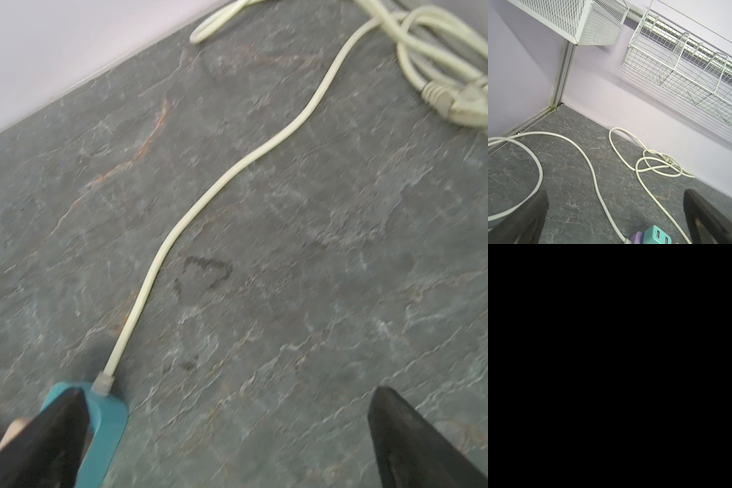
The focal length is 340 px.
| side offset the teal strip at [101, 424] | 0.077m left |
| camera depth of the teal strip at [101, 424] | 0.210m |
